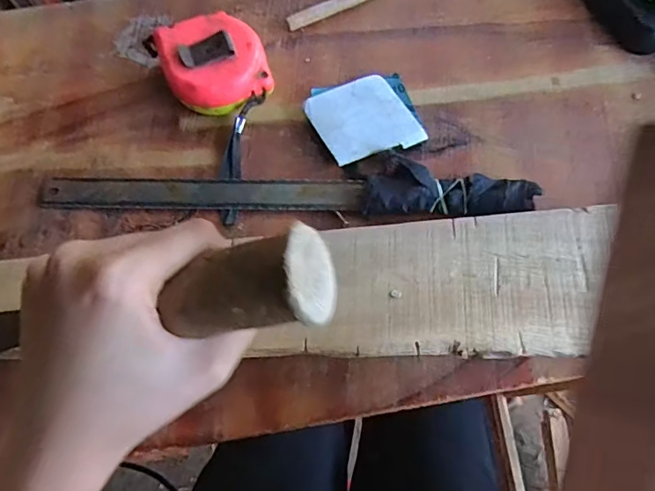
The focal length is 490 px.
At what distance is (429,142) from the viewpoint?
325 mm

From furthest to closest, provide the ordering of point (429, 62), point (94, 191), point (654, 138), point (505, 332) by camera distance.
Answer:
point (429, 62) > point (94, 191) > point (505, 332) > point (654, 138)

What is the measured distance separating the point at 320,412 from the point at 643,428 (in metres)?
0.153

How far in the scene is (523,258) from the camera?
0.273m

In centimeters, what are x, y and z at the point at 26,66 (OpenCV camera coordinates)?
(-21.5, -12.8, 35.3)

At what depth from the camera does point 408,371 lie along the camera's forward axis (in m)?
0.274

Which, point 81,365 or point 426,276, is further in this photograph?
point 426,276

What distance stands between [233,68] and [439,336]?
0.208 m

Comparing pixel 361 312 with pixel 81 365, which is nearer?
pixel 81 365

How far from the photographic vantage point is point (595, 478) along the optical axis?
172mm

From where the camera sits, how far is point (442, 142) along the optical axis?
0.325m

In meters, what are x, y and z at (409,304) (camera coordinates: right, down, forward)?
(0.044, 0.031, 0.266)

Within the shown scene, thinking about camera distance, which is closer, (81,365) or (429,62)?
(81,365)

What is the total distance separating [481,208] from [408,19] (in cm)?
16.1

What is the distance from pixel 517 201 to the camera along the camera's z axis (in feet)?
0.974

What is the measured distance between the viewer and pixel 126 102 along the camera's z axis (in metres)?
0.342

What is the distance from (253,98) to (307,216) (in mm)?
87

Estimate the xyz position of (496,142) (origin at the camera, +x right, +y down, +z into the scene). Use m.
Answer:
(0.111, -0.068, 0.326)

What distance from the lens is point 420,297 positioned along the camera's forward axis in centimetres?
26.7

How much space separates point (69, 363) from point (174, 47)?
0.715ft

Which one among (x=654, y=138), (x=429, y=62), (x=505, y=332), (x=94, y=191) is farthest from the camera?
(x=429, y=62)

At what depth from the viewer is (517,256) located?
274mm

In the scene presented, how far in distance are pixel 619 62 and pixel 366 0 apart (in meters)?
0.184
